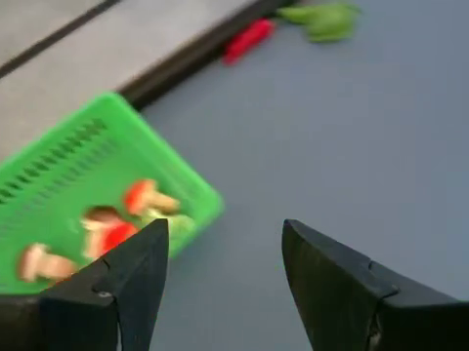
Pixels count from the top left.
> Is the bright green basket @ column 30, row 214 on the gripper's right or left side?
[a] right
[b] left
[b] left
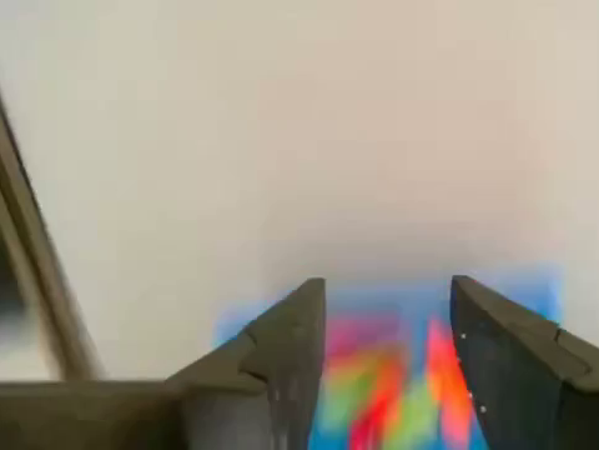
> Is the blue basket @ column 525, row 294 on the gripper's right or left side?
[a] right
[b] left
[a] right
